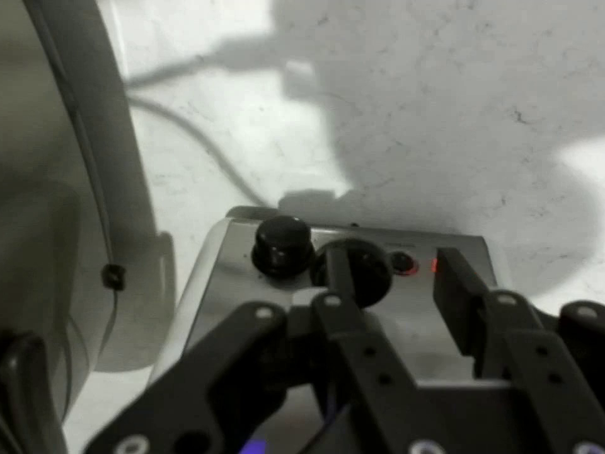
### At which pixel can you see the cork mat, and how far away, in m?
I can't spot any cork mat.

### Can you tell me whether the counter seen at <437, 133> or point <533, 338> is closer to the camera? Answer in a sentence.
Pretty sure it's point <533, 338>.

### What's the camera's distance to the black knob seen at <283, 245>? Round it. Tell me briefly.
Close to 0.20 m.

### how far point <102, 132> from point <574, 209>
Round it. Tell me briefly.
About 0.25 m apart.

### What's the depth of point <551, 158> in this frame? Round it. Answer in a sentence.
It's 0.22 m away.

